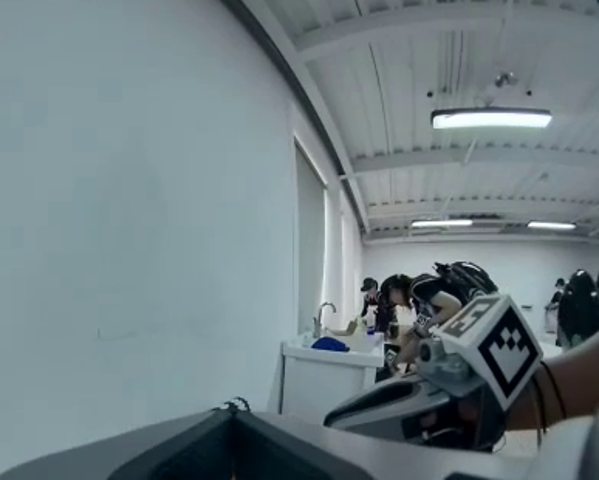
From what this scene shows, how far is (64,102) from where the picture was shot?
1.053 feet

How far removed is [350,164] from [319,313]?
6.402ft

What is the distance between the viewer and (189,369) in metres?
0.54

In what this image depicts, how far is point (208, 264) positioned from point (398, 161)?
2901mm

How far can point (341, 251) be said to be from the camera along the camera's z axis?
10.393 feet

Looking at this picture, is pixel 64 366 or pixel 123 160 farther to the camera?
pixel 123 160

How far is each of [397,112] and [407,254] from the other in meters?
2.86

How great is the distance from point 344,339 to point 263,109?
151.2 centimetres

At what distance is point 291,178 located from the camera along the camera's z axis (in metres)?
1.51

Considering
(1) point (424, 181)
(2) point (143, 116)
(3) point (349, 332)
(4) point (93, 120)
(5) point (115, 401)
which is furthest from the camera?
(1) point (424, 181)

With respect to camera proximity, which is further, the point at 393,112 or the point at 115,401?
the point at 393,112

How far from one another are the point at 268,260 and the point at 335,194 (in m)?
2.23

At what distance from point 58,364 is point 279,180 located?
125.9cm

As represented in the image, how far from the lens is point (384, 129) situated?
258.5 centimetres

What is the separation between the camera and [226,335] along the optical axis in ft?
2.37

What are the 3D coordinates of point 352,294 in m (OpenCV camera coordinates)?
(0.846, 0.831, 3.727)

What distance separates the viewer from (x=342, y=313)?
3.17m

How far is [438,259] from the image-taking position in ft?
14.20

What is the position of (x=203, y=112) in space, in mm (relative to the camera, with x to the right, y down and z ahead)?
(-309, -474, 777)

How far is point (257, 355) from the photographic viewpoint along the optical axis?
897 millimetres

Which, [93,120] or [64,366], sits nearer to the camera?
[64,366]

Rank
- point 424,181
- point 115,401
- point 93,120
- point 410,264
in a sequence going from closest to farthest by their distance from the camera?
point 115,401 < point 93,120 < point 424,181 < point 410,264

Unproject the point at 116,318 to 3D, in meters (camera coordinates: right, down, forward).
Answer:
(-0.381, 0.153, 0.372)
